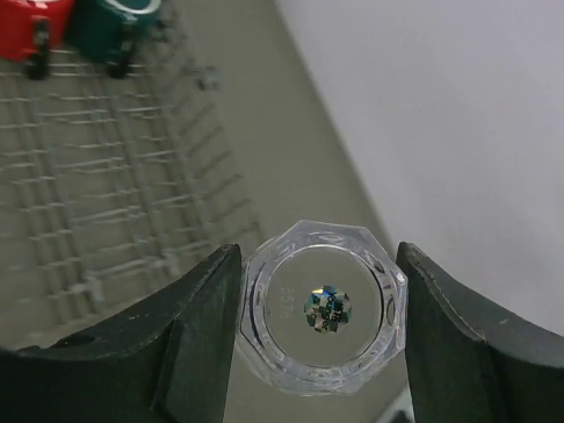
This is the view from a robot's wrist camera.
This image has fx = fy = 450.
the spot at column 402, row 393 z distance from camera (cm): 68.5
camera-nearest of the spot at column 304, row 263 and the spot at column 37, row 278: spot at column 304, row 263
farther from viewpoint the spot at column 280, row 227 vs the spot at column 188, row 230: spot at column 280, row 227
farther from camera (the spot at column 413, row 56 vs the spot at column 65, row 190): spot at column 413, row 56
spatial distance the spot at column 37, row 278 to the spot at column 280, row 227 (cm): 30.3
